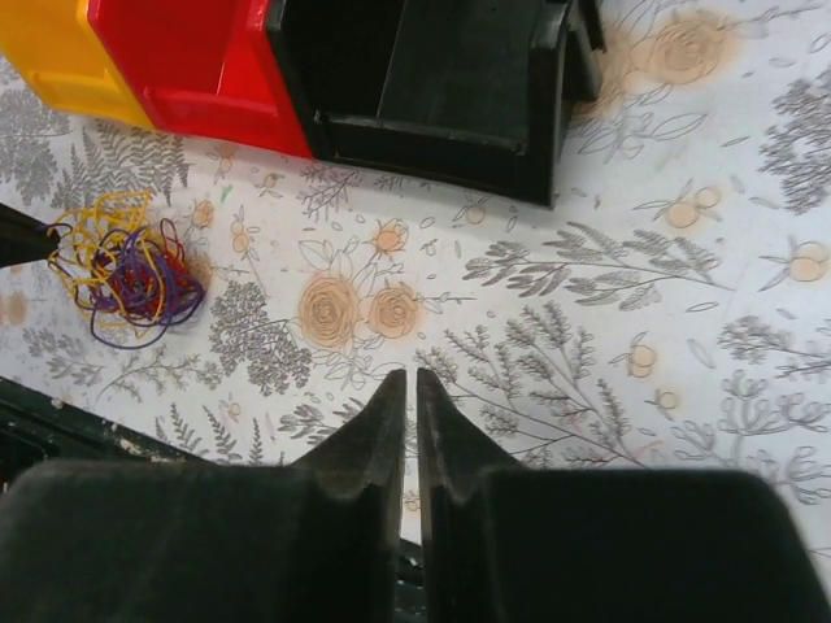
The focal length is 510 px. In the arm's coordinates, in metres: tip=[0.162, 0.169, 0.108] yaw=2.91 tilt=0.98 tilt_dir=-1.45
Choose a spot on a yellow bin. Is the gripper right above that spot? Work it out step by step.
Yellow bin: at (49, 42)
Spot straight below the gripper: (509, 362)
Gap right in the picture ≈ -0.299 m
Gap up in the picture ≈ 0.206 m
Picture right, in the arm's axes = (cos(yaw), sin(yaw)) = (cos(2.91), sin(2.91)) = (-0.973, 0.230)
Picture up, in the arm's axes = (-sin(yaw), cos(yaw)) = (-0.230, -0.973)
Move = gap right × picture right + gap up × picture up = -0.299 × (-0.973, 0.230) + 0.206 × (-0.230, -0.973) = (0.244, -0.269) m
Target = tip + move = (0.162, 0.169) + (0.244, -0.269) = (0.406, -0.100) m
Distance to move = √(0.244² + (-0.269)²) = 0.363 m
Lined up (within 0.02 m)? 0.363 ≥ 0.02, so no
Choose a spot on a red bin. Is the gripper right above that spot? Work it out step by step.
Red bin: at (195, 59)
Spot straight below the gripper: (509, 362)
Gap right in the picture ≈ -0.182 m
Gap up in the picture ≈ 0.175 m
Picture right, in the arm's axes = (cos(yaw), sin(yaw)) = (cos(2.91), sin(2.91)) = (-0.973, 0.230)
Picture up, in the arm's axes = (-sin(yaw), cos(yaw)) = (-0.230, -0.973)
Move = gap right × picture right + gap up × picture up = -0.182 × (-0.973, 0.230) + 0.175 × (-0.230, -0.973) = (0.137, -0.212) m
Target = tip + move = (0.162, 0.169) + (0.137, -0.212) = (0.299, -0.043) m
Distance to move = √(0.137² + (-0.212)²) = 0.252 m
Lined up (within 0.02 m)? 0.252 ≥ 0.02, so no
